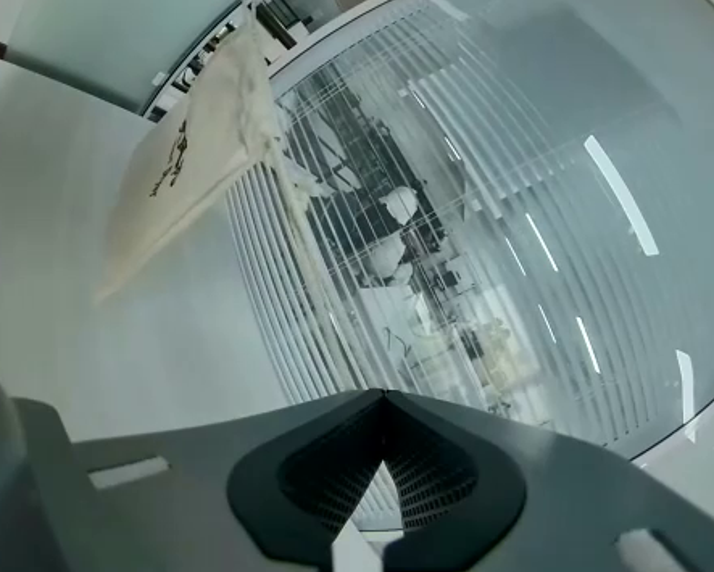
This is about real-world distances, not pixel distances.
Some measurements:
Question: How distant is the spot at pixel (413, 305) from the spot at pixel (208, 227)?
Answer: The distance of the spot at pixel (208, 227) from the spot at pixel (413, 305) is about 41.4 cm.

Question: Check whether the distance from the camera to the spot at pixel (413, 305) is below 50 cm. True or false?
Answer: true

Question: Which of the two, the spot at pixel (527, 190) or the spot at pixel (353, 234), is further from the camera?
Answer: Measured from the camera, the farther of the spot at pixel (527, 190) and the spot at pixel (353, 234) is the spot at pixel (353, 234).

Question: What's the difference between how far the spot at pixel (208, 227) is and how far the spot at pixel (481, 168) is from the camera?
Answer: Subtracting the depth of the spot at pixel (481, 168) from that of the spot at pixel (208, 227) gives 9.8 cm.

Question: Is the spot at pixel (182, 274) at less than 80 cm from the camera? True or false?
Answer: true

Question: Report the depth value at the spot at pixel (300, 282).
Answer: Relative to the camera, the spot at pixel (300, 282) sits at a depth of 45.9 cm.

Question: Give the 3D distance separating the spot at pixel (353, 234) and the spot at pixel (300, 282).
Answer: In the real scene, the spot at pixel (353, 234) and the spot at pixel (300, 282) are separated by 13.5 cm, point to point.

